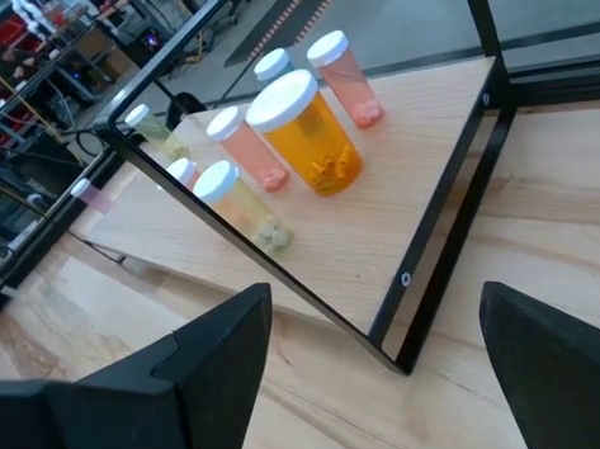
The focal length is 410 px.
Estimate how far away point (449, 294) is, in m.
0.233
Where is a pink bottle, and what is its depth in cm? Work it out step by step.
Position in the image: (330, 56)
Endpoints: (321, 39), (373, 124)
Size in pixels = sqrt((373 - 321)^2 + (124 - 39)^2) = 100 px
Real size ≈ 6.3 cm
Depth = focal length * real size / size in pixels = 410 * 6.3 / 100 = 25.8 cm
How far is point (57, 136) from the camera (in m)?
2.214
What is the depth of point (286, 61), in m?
0.275
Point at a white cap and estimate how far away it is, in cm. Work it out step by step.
Position in the image: (282, 100)
Endpoints: (250, 125), (313, 78)
Size in pixels = sqrt((313 - 250)^2 + (125 - 78)^2) = 79 px
Real size ≈ 4.2 cm
Depth = focal length * real size / size in pixels = 410 * 4.2 / 79 = 21.8 cm
